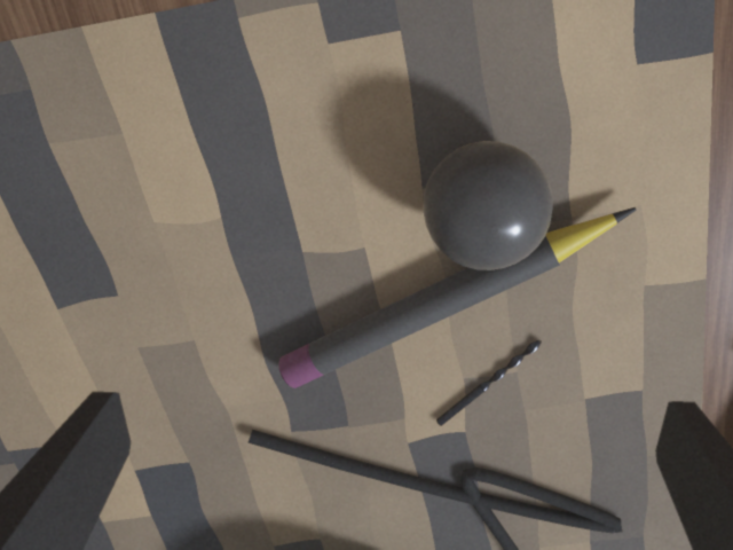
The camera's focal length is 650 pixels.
Say how much deeper the marker at column 435, row 304 sits than the ball at column 488, row 205. Measure in centimeters. 4.7 cm
what depth is the spot at pixel column 133, row 50 at
Measure in centimeters. 22.1 cm
Check: the spot at pixel column 50, row 132 nearer than 40 cm to camera? yes
farther from camera: the spot at pixel column 28, row 248 or the spot at pixel column 536, row 96? the spot at pixel column 28, row 248
Is the spot at pixel column 269, row 322 farther from the camera than the spot at pixel column 604, row 85, or is it the other way around? the spot at pixel column 269, row 322
Compute the depth of the spot at pixel column 691, row 155 in camera coordinates. Measure in centimeters. 22.3 cm
The marker at column 435, row 304 from the ball at column 488, row 205, distance, in centimeters? 5.8 cm
